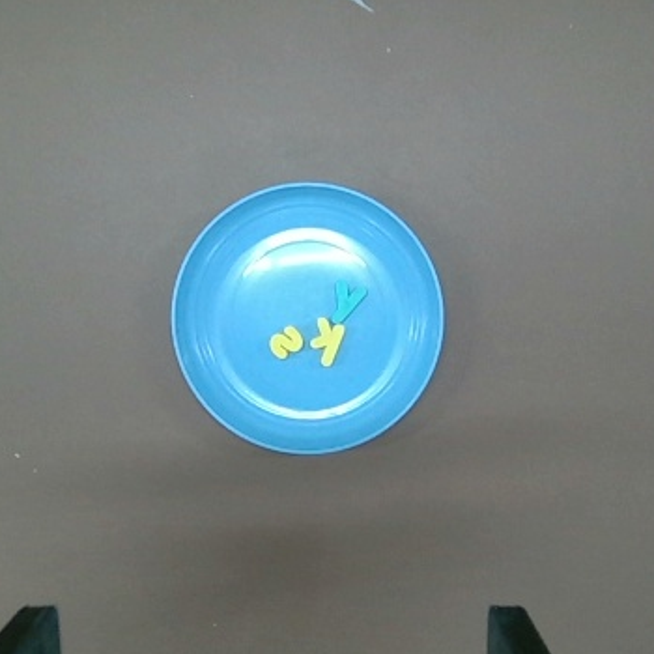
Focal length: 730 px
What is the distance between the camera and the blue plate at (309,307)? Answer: About 21.4 in.
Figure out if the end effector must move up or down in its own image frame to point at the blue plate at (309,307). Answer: Up.
